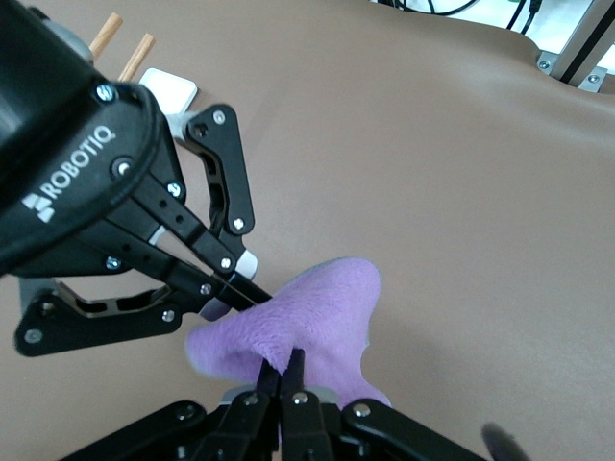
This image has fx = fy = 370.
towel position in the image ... column 299, row 322
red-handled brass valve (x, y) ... Red-handled brass valve not visible.
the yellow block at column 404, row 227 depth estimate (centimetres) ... Not in frame.
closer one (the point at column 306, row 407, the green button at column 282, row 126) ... Not in view.
